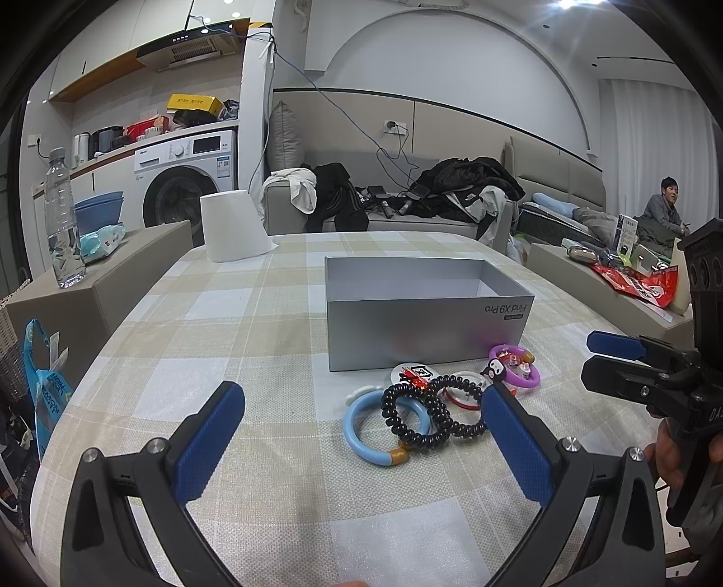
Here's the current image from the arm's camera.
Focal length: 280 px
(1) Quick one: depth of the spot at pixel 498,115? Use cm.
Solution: Around 172.9 centimeters.
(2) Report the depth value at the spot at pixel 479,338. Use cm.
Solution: About 23.0 centimeters.
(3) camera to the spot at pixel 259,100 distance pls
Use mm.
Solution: It's 1030 millimeters away.
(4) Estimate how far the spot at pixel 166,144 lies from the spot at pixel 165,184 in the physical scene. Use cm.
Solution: Close to 22.6 centimeters.
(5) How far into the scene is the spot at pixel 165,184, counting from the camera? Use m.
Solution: Somewhere near 1.046 meters.
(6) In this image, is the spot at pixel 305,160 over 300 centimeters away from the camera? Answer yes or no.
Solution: No
